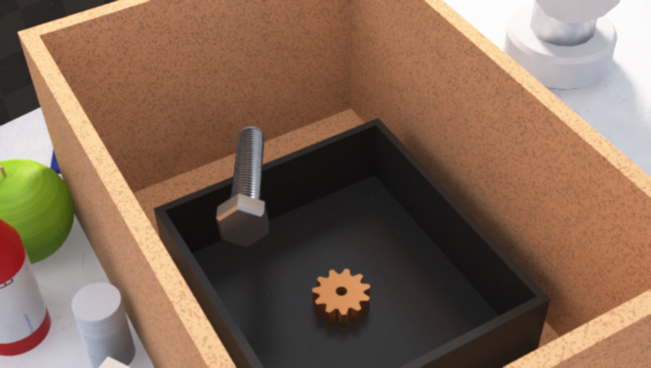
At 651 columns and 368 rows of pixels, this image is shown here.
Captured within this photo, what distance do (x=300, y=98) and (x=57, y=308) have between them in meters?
0.256

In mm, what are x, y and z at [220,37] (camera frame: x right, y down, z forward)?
(-77, -108, 688)

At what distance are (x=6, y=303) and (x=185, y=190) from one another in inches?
7.26

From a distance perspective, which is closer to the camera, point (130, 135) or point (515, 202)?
point (515, 202)

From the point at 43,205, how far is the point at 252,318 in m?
0.167

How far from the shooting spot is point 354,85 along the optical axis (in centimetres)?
78.6

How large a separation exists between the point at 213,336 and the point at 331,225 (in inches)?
10.96

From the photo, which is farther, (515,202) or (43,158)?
(43,158)

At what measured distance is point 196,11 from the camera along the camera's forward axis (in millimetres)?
662

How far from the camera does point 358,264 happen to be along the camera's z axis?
68.1cm

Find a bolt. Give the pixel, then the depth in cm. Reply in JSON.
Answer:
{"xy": [244, 202], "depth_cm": 60.2}

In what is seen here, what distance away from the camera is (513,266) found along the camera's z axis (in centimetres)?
60.8

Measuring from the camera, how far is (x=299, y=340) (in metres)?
0.635

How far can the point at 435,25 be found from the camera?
0.631 meters

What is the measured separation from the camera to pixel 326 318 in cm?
63.9

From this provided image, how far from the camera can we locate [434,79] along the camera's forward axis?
66.0 centimetres

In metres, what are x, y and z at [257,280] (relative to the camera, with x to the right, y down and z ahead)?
(-0.049, 0.069, 0.673)

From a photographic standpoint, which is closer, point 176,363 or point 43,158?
point 176,363

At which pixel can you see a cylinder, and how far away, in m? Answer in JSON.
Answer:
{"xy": [103, 323], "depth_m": 0.589}
